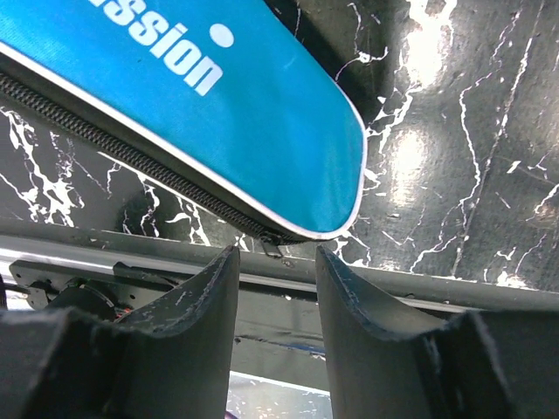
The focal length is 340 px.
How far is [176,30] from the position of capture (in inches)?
5.10

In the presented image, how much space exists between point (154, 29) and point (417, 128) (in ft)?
0.493

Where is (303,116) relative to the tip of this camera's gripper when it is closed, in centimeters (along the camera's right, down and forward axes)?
(1.1, -6.4, 0.8)

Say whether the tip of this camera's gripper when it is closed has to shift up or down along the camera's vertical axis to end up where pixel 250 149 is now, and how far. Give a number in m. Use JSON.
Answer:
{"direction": "up", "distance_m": 0.045}

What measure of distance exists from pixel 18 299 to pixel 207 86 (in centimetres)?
39.2

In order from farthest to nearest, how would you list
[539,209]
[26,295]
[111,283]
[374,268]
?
[26,295], [111,283], [374,268], [539,209]

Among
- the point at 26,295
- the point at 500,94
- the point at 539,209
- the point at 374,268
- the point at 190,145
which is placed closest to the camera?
the point at 190,145

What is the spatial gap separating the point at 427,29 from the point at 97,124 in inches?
6.49

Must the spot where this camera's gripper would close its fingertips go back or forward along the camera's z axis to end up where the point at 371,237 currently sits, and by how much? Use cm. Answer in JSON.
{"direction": "forward", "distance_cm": 9.9}

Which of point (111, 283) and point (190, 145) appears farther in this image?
point (111, 283)

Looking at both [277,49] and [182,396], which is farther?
[277,49]

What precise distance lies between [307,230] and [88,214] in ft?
0.806

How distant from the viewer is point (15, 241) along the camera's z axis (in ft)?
1.187

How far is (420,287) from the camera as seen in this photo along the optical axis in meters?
0.264

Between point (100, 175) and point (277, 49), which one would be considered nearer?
point (277, 49)

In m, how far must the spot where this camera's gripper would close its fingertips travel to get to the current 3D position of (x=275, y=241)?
0.008

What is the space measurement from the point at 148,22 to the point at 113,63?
21 millimetres

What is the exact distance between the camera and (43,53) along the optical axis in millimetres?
109

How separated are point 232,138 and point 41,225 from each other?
0.301 m

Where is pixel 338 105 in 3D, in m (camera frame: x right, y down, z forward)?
(0.028, -0.055, 0.174)

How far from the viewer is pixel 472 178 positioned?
0.209 meters

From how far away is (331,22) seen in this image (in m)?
0.185

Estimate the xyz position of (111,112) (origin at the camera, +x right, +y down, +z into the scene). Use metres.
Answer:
(-0.059, -0.035, 0.117)

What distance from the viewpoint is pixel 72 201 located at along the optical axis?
303mm

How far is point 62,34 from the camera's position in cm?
11.2

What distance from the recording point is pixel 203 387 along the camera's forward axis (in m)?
0.083

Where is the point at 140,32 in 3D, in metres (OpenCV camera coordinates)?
(-0.052, -0.066, 0.123)
